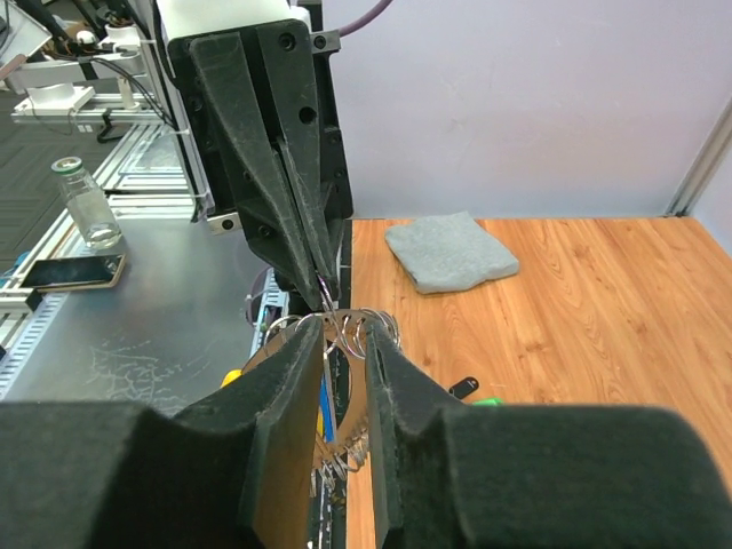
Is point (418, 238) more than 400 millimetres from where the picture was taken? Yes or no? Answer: Yes
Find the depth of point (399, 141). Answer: 85.8 centimetres
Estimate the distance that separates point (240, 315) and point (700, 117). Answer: 91.1 centimetres
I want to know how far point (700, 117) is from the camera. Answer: 82.3 centimetres
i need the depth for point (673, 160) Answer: 88.6 centimetres
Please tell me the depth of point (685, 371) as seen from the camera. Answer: 64.5 centimetres
